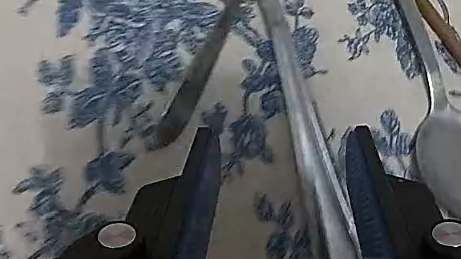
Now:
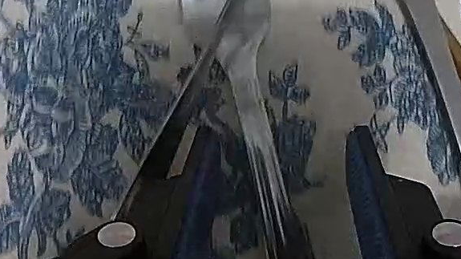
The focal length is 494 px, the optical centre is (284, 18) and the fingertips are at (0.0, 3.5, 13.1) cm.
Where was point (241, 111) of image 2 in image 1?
[268, 24]
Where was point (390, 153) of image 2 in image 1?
[370, 55]
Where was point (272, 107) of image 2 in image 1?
[288, 20]
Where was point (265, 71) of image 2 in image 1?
out of view
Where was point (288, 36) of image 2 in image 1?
out of view
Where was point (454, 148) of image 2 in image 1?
[417, 55]
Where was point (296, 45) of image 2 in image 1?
out of view
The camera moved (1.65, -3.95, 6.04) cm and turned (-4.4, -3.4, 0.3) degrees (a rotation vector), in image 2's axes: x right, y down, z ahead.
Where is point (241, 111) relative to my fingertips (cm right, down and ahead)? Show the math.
Same point in image 1: (268, 24)
Lens distortion: small
Corrected for the turn = (268, 24) rotated by (4.4, 3.4, -0.3) degrees = (297, -14)
Disparity in y = -14 − 111 = -125 px
Pixels from centre = -14 − 18 = -32 px
Depth = (focal length × move down − pixels from centre × move ahead) ÷ disparity = (494 × (-3.95) − (-32) × 6.04) ÷ (-125) = (-1951.3 − (-193.28)) ÷ (-125) = -1758.02 ÷ (-125) = 14.1 cm
Right of the camera = (x − centre x) × depth ÷ focal length = (241 − 284) × 14.1 ÷ 494 = -1.2 cm
Down from the camera = (y − centre y) × depth ÷ focal length = (111 − 18) × 14.1 ÷ 494 = 2.7 cm
Offset = (right, down, depth) − fingertips = (-1.2, 2.7, 14.1) − (0.0, 3.5, 13.1) = (-1.2, -0.8, 1.0) cm
Would the fingertips close on that exact spot? maybe
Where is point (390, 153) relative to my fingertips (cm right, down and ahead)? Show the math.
Same point in image 1: (370, 55)
Lens distortion: small
Corrected for the turn = (370, 55) rotated by (4.4, 3.4, -0.3) degrees = (400, 17)
Disparity in y = 17 − 153 = -136 px
Pixels from centre = 17 − 18 = -1 px
Depth = (focal length × move down − pixels from centre × move ahead) ÷ disparity = (494 × (-3.95) − (-1) × 6.04) ÷ (-136) = (-1951.3 − (-6.04)) ÷ (-136) = -1945.26 ÷ (-136) = 14.3 cm
Right of the camera ≈ 3.2 cm
Down from the camera ≈ 4.1 cm
Offset = (right, down, depth) − fingertips = (3.2, 4.1, 14.3) − (0.0, 3.5, 13.1) = (3.2, 0.6, 1.2) cm
Would the fingertips close on that exact spot? maybe
